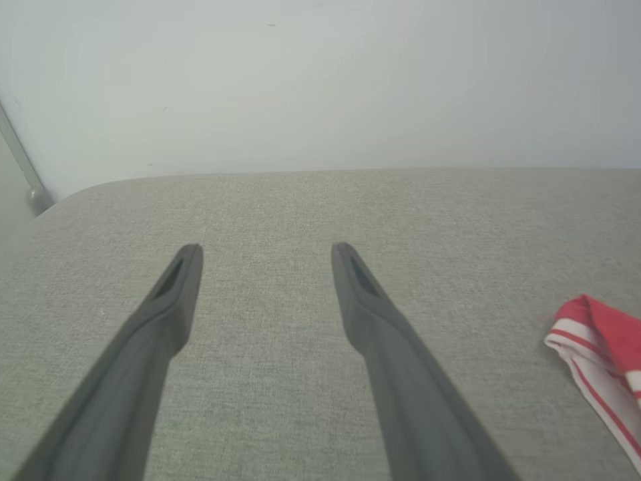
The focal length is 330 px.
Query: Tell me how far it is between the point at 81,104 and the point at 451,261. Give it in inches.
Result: I'd say 27.7 inches.
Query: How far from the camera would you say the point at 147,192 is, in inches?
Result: Approximately 15.6 inches.
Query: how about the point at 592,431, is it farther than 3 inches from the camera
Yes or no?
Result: yes
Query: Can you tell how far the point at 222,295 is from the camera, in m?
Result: Roughly 0.238 metres.
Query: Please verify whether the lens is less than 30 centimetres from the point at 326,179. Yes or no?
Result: no
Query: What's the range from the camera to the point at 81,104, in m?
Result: It's roughly 0.573 metres from the lens.
